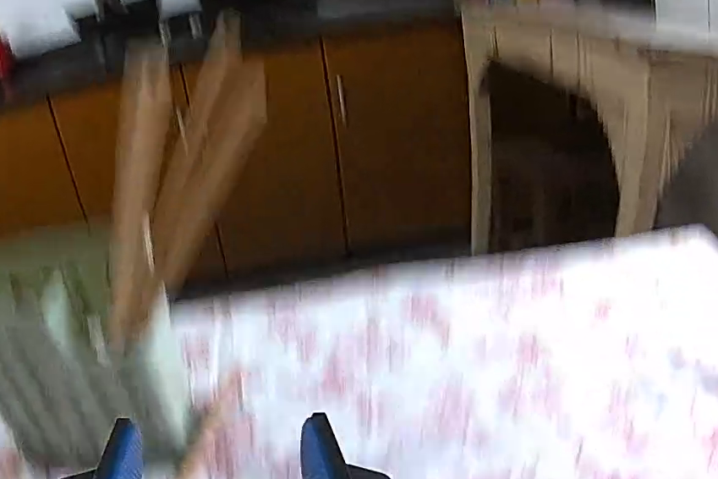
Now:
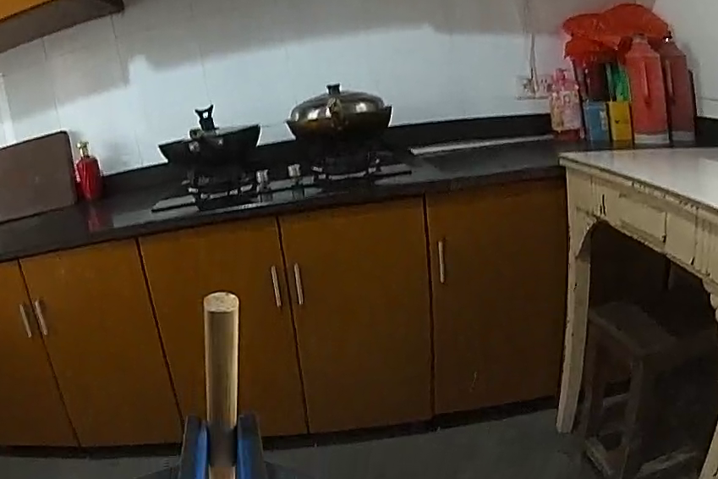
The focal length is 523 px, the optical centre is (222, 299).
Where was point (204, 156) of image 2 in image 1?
[111, 24]
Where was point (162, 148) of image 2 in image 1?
[70, 18]
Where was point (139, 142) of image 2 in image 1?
[49, 20]
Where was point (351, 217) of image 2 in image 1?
[251, 62]
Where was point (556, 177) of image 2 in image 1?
[451, 20]
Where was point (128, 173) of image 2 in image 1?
[41, 55]
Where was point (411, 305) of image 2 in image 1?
[315, 143]
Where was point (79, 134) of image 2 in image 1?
out of view
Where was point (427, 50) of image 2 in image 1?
out of view
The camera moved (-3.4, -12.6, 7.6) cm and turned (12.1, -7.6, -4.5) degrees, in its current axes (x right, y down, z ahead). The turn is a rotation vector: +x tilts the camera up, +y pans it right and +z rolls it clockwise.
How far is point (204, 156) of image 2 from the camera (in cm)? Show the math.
Same point in image 1: (111, 24)
Lens distortion: too large to triangulate
Estimated depth ≈ 146.5 cm
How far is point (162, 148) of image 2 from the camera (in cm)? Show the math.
Same point in image 1: (70, 18)
Lens distortion: too large to triangulate
Estimated depth ≈ 153.6 cm
